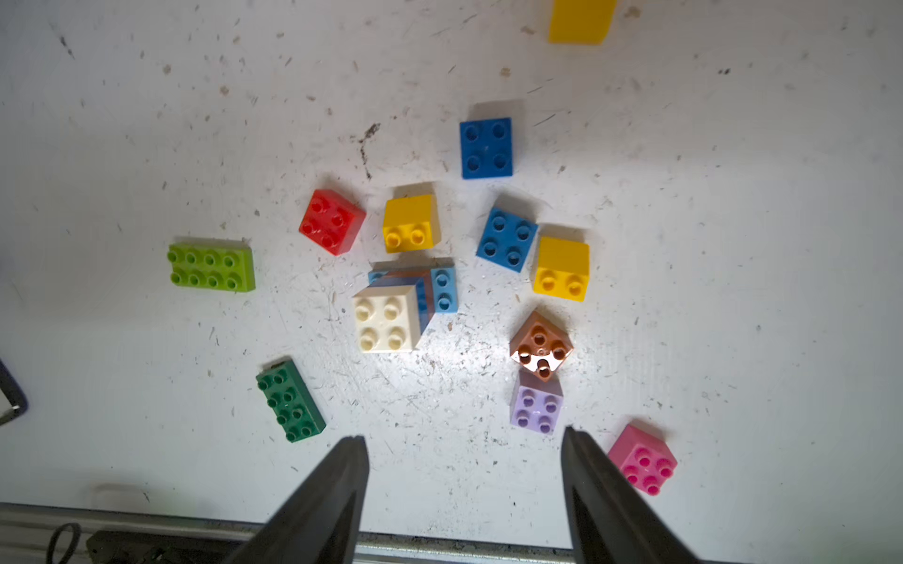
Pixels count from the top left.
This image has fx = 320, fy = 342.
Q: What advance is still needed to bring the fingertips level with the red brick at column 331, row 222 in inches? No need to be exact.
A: 6
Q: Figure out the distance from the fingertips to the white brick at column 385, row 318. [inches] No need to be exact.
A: 4
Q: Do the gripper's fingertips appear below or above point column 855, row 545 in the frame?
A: above
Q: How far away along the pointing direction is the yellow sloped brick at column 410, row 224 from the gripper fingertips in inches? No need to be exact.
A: 5
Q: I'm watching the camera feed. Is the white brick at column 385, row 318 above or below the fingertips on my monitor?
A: above
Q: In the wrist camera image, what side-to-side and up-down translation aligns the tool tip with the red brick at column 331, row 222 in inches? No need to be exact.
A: left: 3, up: 1
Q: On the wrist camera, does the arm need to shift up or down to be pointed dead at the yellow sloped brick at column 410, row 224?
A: up
